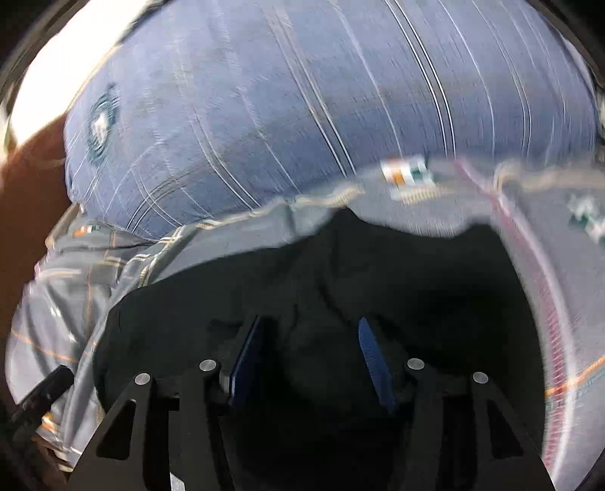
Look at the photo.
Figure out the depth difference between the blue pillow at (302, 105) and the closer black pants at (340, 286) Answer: 100 mm.
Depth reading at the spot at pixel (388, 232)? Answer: 154 mm.
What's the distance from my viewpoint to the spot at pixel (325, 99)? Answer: 229 mm.
